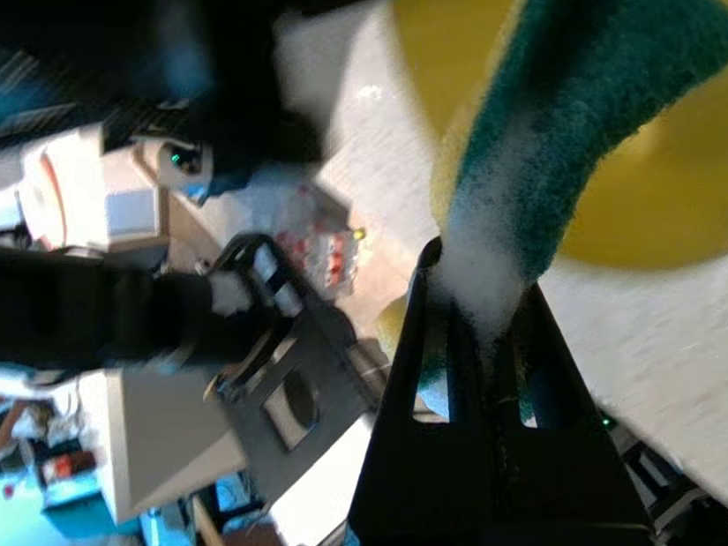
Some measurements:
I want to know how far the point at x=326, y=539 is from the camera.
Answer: 460 mm.
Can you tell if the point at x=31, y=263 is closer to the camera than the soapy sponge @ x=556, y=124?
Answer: Nope.
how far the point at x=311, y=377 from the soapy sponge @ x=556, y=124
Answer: 423 mm.
